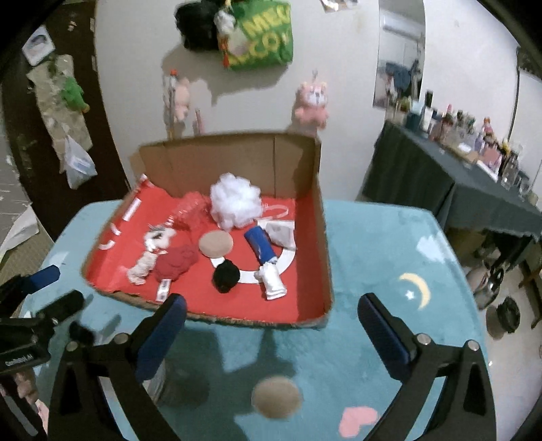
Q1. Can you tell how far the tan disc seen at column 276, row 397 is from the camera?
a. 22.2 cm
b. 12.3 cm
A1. b

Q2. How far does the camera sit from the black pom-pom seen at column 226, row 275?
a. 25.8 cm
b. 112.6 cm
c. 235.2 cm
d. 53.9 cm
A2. a

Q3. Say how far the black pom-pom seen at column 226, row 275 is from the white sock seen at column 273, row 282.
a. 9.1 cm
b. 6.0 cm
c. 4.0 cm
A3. b

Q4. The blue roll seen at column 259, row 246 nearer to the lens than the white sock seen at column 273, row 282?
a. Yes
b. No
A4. b

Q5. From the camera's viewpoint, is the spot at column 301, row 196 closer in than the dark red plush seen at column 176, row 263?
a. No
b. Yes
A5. a

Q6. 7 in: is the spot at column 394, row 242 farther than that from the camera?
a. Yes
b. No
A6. a

